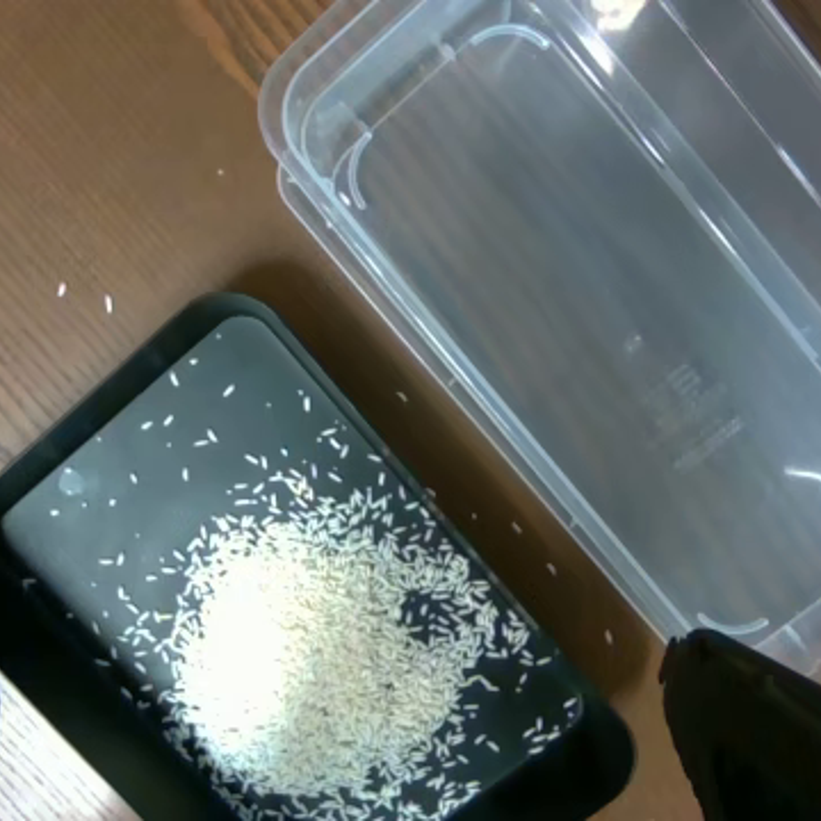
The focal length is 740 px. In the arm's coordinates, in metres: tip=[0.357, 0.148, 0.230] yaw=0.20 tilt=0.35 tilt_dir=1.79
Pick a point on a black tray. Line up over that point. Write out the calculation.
Black tray: at (21, 591)
Spot straight below the gripper: (324, 428)
Error right in the picture ≈ -0.142 m
Error up in the picture ≈ -0.079 m
Picture right, in the arm's axes = (cos(yaw), sin(yaw)) = (cos(0.20), sin(0.20)) = (0.980, 0.199)
Picture up, in the arm's axes = (-sin(yaw), cos(yaw)) = (-0.199, 0.980)
Move = error right × picture right + error up × picture up = -0.142 × (0.980, 0.199) + (-0.079) × (-0.199, 0.980) = (-0.123, -0.106) m
Target = tip + move = (0.357, 0.148) + (-0.123, -0.106) = (0.234, 0.042) m
Length of the move = √((-0.123)² + (-0.106)²) = 0.162 m
Lined up to begin with (within 0.02 m)? 0.162 ≥ 0.02, so no
